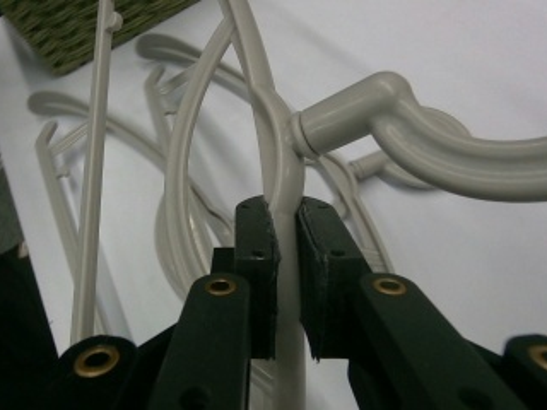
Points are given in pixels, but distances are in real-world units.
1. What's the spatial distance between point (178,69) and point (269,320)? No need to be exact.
0.30 metres
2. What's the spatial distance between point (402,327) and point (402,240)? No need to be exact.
0.17 metres
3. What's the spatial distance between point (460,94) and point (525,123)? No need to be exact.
0.04 metres
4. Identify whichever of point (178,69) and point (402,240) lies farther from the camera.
Point (178,69)
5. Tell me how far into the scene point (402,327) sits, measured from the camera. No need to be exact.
0.06 metres
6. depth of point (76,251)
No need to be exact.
0.25 metres
